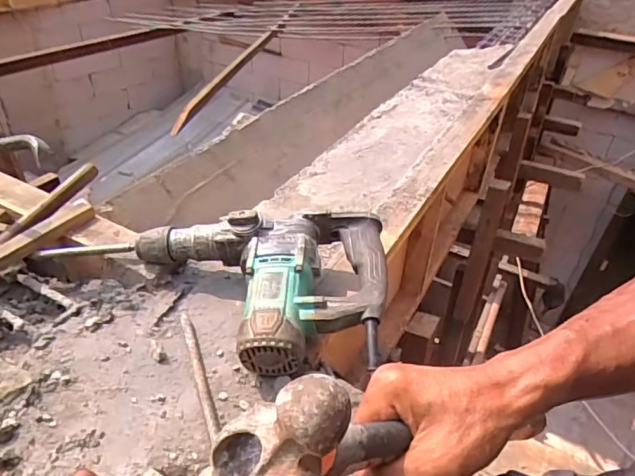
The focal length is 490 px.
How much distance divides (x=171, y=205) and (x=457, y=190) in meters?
0.913

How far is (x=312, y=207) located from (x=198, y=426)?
48.6 centimetres

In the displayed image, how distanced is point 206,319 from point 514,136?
155.3cm

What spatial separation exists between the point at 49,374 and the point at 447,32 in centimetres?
239.1

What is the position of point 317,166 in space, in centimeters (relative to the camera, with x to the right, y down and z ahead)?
(0.1, -15.2, 104.7)

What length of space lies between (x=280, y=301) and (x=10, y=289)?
1.844 feet

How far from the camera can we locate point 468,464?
28.8 centimetres

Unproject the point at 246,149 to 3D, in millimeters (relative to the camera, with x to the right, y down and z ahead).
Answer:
(-186, -231, 1286)

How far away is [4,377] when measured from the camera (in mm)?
580

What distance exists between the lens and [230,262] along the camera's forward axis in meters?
0.726

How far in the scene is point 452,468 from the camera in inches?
11.17

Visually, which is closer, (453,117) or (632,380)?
(632,380)

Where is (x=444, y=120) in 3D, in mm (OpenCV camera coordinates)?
(328, -304, 1270)

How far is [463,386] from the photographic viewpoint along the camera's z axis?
1.022 ft

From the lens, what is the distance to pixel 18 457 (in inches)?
20.42

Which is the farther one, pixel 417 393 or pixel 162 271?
pixel 162 271

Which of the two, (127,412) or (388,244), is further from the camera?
(388,244)

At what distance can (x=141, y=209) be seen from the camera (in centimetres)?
106.4

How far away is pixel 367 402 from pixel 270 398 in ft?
1.012

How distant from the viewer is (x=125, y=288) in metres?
0.760

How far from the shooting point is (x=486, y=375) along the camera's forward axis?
32.2 centimetres

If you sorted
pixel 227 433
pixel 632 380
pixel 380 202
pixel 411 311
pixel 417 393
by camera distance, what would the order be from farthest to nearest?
pixel 411 311
pixel 380 202
pixel 632 380
pixel 417 393
pixel 227 433

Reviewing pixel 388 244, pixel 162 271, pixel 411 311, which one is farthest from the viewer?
pixel 411 311
